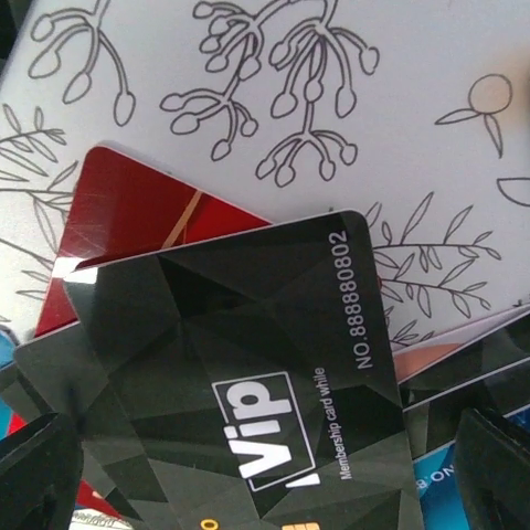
<question>State the up/down offset of the red VIP card near <138, 214> from the gripper's pointing line in the tool frame.</question>
<answer>up 4.6 cm</answer>
<question>From the jaws, how far left or right is the red VIP card near <138, 214>?</question>
<answer>left 2.3 cm</answer>
<question>Within 4 cm, is the end effector aimed at the black VIP card near <232, 322>? Write 1 for yes and 0 for no.</question>
<answer>1</answer>
